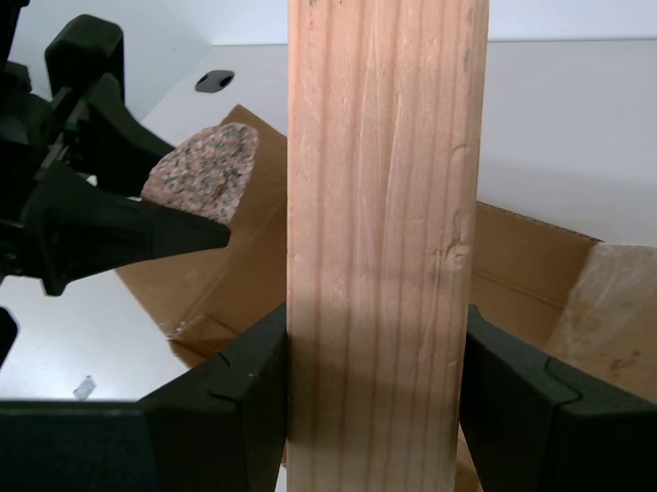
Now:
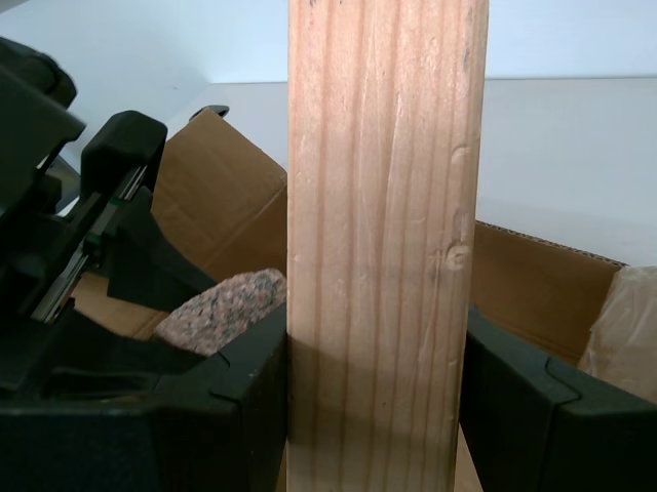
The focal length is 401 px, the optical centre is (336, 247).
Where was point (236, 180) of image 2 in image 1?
[265, 160]
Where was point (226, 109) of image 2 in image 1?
[231, 74]
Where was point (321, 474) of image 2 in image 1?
moved
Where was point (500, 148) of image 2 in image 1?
[506, 105]
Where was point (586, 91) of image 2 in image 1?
[592, 41]
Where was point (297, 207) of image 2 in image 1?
moved
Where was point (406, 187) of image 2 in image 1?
moved
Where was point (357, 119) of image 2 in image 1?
moved
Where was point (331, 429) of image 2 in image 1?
moved
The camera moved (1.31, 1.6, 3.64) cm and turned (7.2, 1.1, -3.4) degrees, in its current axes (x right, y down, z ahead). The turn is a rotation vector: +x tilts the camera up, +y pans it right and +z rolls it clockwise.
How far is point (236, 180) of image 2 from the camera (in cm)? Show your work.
Same point in image 1: (265, 160)
Lens distortion: small
Corrected for the turn = (265, 160) rotated by (-7.2, -1.1, 3.4) degrees = (262, 207)
Shift in y = 207 − 180 = 27 px
Pixels from centre = 207 − 247 = -40 px
Depth = (focal length × move down − pixels from centre × move ahead) ÷ shift = (401 × 1.6 − (-40) × 3.64) ÷ 27 = (641.6 − (-145.6)) ÷ 27 = 787.2 ÷ 27 = 29.2 cm
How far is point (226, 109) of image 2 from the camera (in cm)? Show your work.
Same point in image 1: (231, 74)
Lens distortion: small
Corrected for the turn = (231, 74) rotated by (-7.2, -1.1, 3.4) degrees = (236, 124)
Shift in y = 124 − 109 = 15 px
Pixels from centre = 124 − 247 = -123 px
Depth = (focal length × move down − pixels from centre × move ahead) ÷ shift = (401 × 1.6 − (-123) × 3.64) ÷ 15 = (641.6 − (-447.72)) ÷ 15 = 1089.32 ÷ 15 = 72.6 cm
